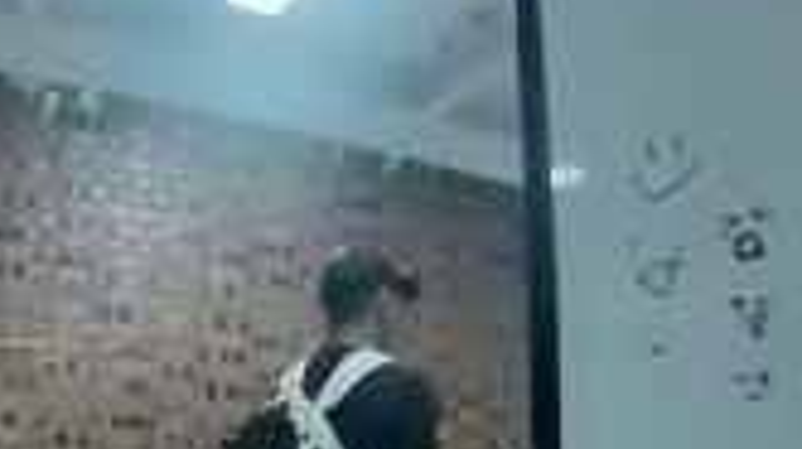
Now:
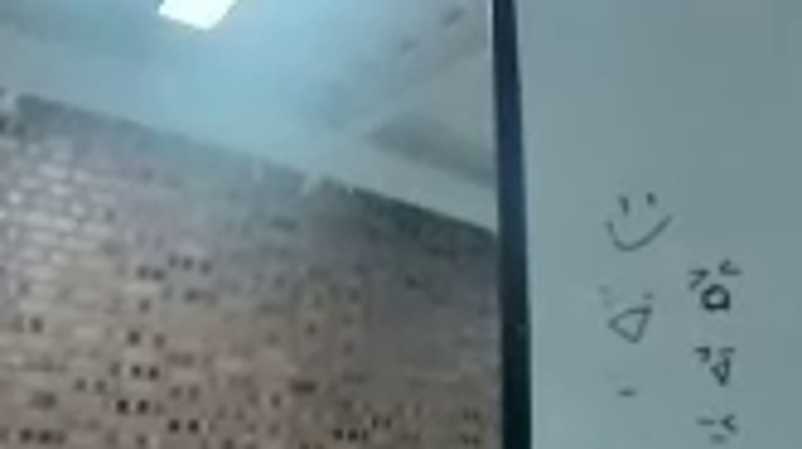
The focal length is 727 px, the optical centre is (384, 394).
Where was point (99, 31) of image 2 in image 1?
[172, 24]
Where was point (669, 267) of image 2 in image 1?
[698, 216]
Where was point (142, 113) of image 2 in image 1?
[219, 102]
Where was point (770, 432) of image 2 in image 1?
out of view
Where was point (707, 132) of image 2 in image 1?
[736, 73]
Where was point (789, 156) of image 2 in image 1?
out of view
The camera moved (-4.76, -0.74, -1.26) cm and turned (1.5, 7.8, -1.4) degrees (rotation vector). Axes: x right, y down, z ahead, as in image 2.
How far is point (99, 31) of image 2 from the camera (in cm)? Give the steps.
Match in image 1: (172, 24)
Lens distortion: too large to triangulate
Depth ≈ 242.2 cm
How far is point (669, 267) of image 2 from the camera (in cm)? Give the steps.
Match in image 1: (698, 216)
Lens distortion: too large to triangulate
Depth ≈ 42.2 cm
